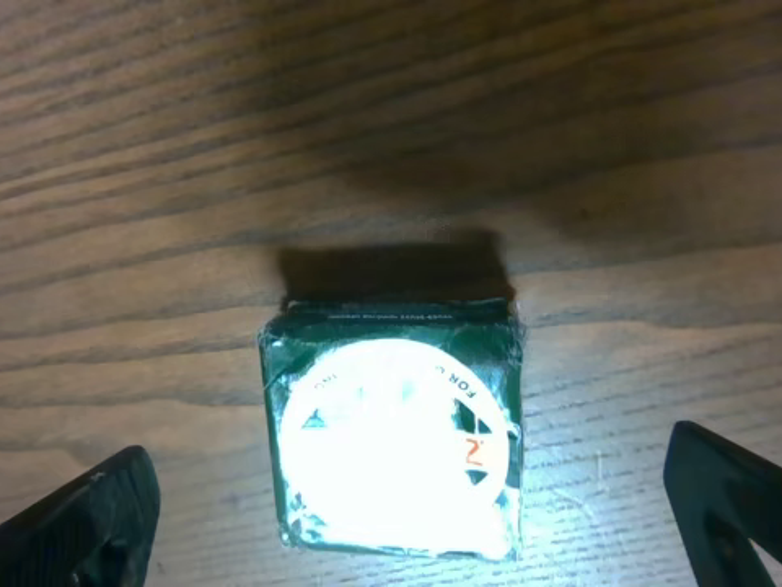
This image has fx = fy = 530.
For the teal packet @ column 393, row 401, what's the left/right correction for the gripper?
1 mm left
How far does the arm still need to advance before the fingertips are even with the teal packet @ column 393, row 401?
30 mm
